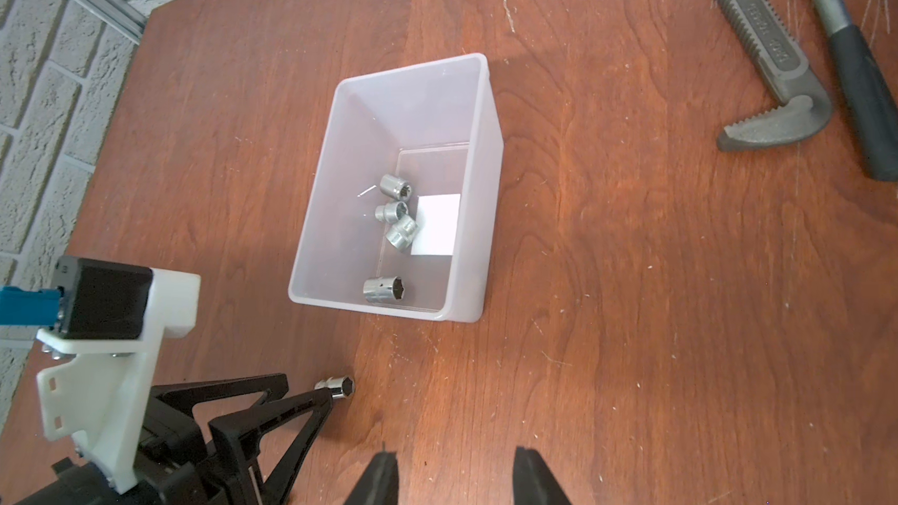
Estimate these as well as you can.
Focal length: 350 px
Measured at the fingertips, my distance to the white bracket at pixel [94, 392] is 0.168 m.
For the fingertips to be even with the silver socket at pixel [382, 289], the arm must advance 0.158 m.
To grasp the silver socket at pixel [382, 289], the jaws have to slide left.
